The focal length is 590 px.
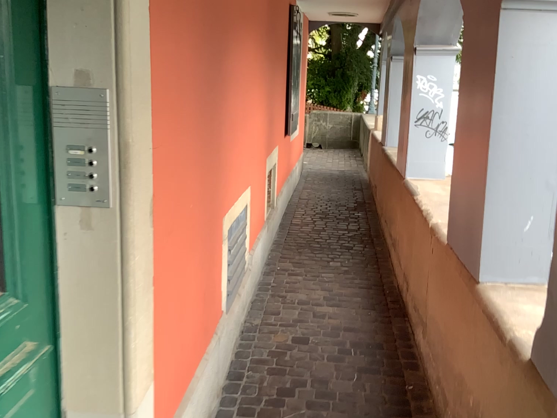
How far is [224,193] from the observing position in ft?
8.93

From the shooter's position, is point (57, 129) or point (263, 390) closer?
point (57, 129)

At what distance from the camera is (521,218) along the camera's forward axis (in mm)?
2027

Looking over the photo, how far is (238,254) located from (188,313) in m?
1.21

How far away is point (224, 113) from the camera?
2.60m

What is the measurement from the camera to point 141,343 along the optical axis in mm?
1562

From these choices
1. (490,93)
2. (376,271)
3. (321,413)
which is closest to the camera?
(490,93)

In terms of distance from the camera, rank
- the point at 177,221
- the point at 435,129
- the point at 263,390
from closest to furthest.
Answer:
the point at 177,221
the point at 263,390
the point at 435,129

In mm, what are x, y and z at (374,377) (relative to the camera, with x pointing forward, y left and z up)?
(2852, -462, -810)

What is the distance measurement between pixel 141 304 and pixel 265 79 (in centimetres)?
289

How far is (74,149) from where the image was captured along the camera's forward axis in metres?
1.42

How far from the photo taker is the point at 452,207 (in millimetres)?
2430

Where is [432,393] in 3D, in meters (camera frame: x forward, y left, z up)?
(2.66, -0.70, -0.83)

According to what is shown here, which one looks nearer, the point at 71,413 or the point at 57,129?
the point at 57,129

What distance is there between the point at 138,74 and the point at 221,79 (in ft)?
3.55

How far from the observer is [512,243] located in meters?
2.03

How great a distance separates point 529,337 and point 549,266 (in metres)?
0.55

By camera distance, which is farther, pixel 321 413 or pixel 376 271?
pixel 376 271

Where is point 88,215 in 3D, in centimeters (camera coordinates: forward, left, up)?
(145, 46, -2)

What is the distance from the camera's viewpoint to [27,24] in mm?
1232

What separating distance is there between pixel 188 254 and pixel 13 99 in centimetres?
91

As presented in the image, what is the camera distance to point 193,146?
6.67 ft

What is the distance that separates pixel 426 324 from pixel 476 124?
121 centimetres
